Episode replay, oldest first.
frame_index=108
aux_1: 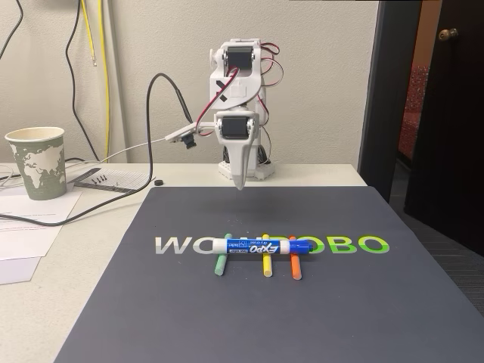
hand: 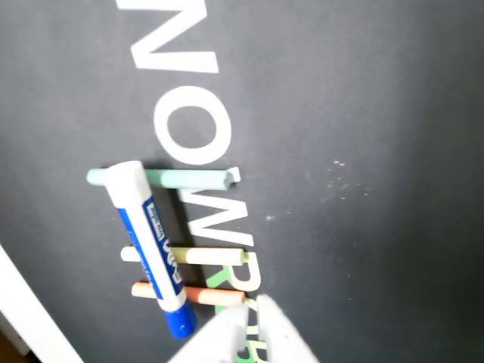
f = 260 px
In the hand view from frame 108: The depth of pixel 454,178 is eleven centimetres.
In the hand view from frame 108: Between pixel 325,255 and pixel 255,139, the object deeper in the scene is pixel 325,255.
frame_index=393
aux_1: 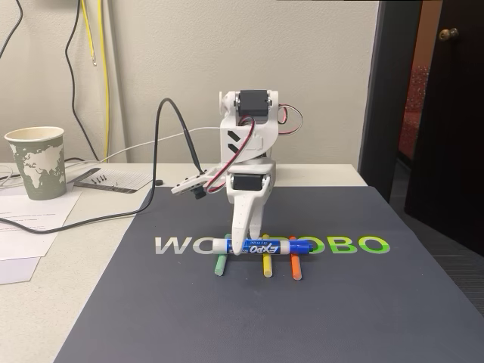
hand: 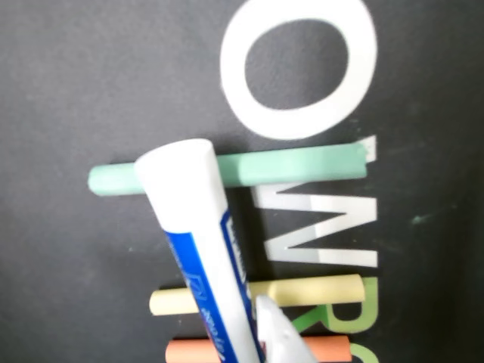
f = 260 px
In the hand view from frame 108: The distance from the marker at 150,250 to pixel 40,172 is ten centimetres.
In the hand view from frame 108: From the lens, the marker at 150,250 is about fourteen centimetres away.
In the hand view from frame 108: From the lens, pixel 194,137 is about thirteen centimetres away.
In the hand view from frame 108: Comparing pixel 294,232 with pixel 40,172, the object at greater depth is pixel 40,172.
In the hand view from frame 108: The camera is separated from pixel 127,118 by fourteen centimetres.
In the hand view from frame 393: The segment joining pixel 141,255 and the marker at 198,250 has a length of five centimetres.
